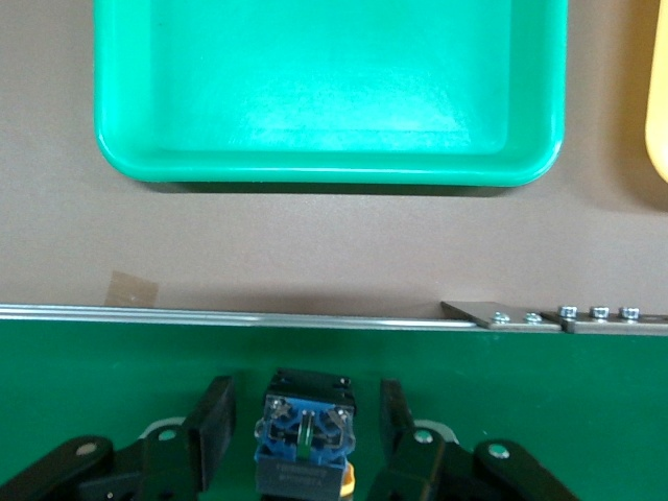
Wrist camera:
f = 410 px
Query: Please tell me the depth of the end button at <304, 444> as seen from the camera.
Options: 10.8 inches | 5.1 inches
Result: 5.1 inches
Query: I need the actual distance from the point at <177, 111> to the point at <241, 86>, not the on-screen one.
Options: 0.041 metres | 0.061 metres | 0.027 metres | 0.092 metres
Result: 0.041 metres
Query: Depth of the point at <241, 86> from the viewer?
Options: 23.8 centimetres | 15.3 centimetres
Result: 23.8 centimetres
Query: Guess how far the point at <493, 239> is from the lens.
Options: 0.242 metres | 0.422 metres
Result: 0.242 metres
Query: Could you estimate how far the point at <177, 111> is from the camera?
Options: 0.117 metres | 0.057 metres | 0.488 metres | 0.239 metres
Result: 0.239 metres
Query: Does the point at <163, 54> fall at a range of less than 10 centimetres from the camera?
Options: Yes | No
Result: No
